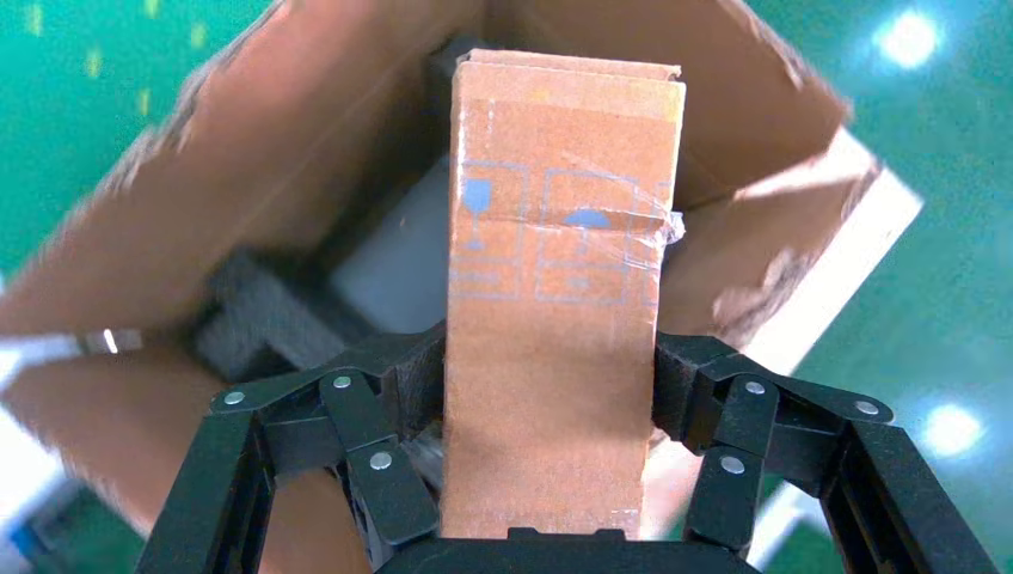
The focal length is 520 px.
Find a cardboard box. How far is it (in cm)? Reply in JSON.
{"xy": [568, 122], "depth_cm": 12.0}
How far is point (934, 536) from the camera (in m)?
0.075
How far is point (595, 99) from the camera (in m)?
0.120
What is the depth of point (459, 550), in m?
0.069
